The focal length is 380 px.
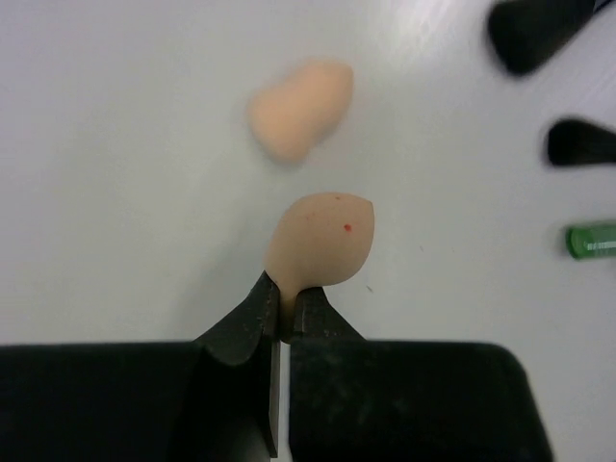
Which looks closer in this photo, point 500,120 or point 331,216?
point 331,216

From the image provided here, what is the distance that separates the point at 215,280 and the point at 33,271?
139 mm

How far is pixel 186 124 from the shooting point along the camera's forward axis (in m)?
0.217

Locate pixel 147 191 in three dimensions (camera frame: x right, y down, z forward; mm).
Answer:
(-103, -25, 235)

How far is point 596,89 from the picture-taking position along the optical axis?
0.182m

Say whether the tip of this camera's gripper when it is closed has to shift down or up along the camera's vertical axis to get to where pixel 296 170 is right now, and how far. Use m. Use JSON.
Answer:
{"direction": "up", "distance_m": 0.053}

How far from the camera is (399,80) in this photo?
0.635ft

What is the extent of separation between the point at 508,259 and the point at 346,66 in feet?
0.463

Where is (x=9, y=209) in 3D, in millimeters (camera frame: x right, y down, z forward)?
(-206, -15, 255)

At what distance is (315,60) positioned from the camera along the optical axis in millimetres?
196

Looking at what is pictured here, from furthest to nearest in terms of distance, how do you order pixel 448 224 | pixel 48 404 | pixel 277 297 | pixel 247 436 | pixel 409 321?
1. pixel 409 321
2. pixel 448 224
3. pixel 277 297
4. pixel 247 436
5. pixel 48 404

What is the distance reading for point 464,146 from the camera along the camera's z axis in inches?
7.88

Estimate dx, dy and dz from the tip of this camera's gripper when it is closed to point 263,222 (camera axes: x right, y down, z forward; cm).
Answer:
(-2.3, -2.4, 8.3)

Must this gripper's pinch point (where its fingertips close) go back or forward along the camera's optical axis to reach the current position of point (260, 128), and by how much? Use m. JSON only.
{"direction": "forward", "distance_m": 0.027}

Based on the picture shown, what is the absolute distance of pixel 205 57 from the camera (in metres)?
0.203

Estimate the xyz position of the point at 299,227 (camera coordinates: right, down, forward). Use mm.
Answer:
(-4, -1, 119)

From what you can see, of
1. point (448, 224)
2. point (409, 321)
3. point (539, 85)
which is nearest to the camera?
point (539, 85)

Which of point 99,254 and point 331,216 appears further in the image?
point 99,254

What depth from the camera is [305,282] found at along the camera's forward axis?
12.3 cm

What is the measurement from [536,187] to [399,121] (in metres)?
0.082

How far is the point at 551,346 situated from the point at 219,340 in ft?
0.764

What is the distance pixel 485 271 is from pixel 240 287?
153mm

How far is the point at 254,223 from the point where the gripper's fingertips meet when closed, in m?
0.091

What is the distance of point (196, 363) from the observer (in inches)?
1.57

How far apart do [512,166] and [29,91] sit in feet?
0.924

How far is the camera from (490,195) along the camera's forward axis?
207mm

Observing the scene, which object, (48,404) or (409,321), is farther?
(409,321)
